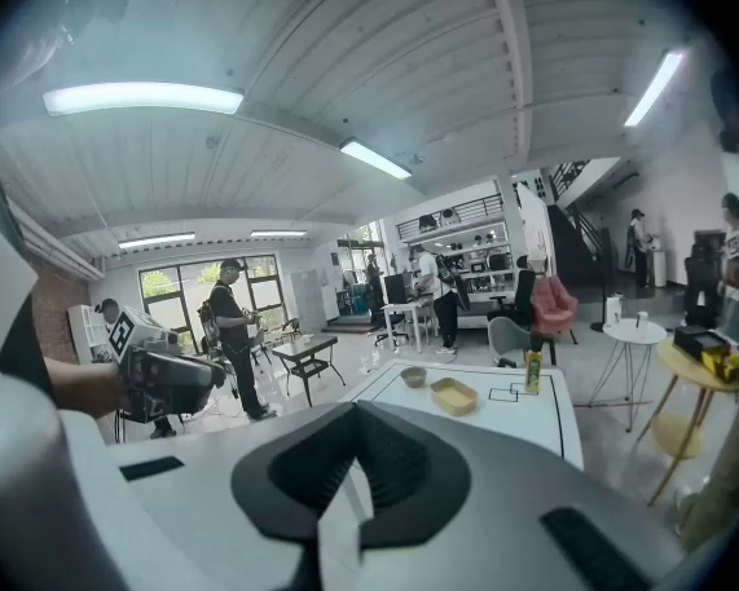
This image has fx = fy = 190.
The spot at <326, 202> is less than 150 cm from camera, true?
no
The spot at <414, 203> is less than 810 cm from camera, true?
yes
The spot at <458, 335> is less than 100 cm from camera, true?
no
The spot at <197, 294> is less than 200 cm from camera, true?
no
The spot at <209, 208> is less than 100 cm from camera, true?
no
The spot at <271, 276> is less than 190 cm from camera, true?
no
